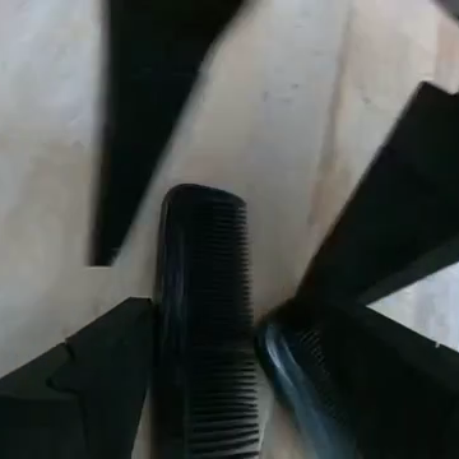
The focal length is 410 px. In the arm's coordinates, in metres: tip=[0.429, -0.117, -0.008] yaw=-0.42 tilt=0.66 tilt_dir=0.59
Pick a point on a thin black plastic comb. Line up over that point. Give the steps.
Thin black plastic comb: pixel (205, 293)
Going straight down, the gripper lands at: (234, 305)
Gap right in the picture ≈ -0.012 m
Gap up in the picture ≈ 0.002 m
Picture right, in the arm's axes = (cos(yaw), sin(yaw)) = (cos(-0.42), sin(-0.42)) = (0.913, -0.408)
Picture up, in the arm's axes = (-sin(yaw), cos(yaw)) = (0.408, 0.913)
Move = gap right · picture right + gap up · picture up = -0.012 · (0.913, -0.408) + 0.002 · (0.408, 0.913) = (-0.010, 0.007) m
Goal = tip + move = (0.429, -0.117) + (-0.010, 0.007) = (0.419, -0.110) m
Distance to move = √((-0.010)² + 0.007²) = 0.012 m
Lined up to begin with (within 0.02 m)? 0.012 < 0.02, so yes
